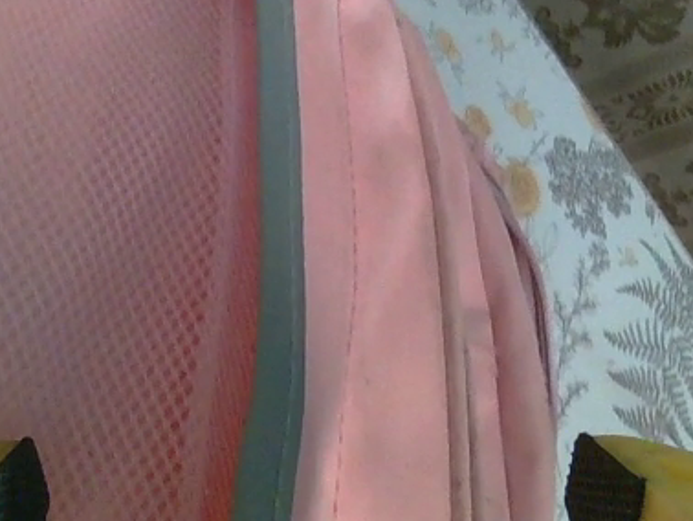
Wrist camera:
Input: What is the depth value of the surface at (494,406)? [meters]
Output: 0.150 m
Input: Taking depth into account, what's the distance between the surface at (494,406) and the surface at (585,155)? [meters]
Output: 0.289 m
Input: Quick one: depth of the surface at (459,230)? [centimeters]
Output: 15.4 cm
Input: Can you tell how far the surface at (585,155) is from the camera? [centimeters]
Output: 40.6 cm
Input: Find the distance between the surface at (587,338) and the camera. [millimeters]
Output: 370 mm
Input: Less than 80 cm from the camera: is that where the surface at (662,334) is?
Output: Yes
